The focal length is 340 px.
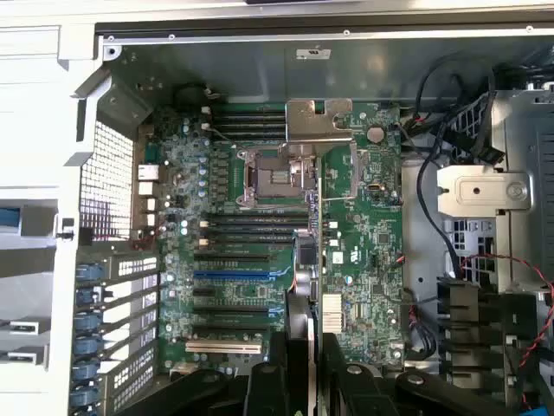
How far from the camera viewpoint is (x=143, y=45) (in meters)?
0.28

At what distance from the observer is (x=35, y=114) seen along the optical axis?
461mm

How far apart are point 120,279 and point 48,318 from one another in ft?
0.61

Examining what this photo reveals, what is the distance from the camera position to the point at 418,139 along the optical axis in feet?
1.34

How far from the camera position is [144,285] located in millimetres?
370

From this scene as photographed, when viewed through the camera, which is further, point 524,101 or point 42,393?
point 42,393

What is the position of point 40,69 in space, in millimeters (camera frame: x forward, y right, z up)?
(466, -327, 197)

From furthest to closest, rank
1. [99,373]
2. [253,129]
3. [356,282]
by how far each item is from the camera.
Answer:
1. [253,129]
2. [356,282]
3. [99,373]

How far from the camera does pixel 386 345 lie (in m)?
0.38

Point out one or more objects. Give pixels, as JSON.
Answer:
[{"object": "gpu", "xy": [309, 251]}]

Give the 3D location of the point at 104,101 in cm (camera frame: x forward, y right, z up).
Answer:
(29.8, -15.2, 9.7)

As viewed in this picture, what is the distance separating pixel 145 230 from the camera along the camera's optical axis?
0.40m

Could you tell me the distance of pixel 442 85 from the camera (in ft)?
1.17

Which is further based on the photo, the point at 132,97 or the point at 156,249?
the point at 156,249

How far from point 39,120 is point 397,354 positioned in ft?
1.79

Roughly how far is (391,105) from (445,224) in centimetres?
15.2

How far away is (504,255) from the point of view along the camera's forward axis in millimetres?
301

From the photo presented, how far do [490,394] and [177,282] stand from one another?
334mm
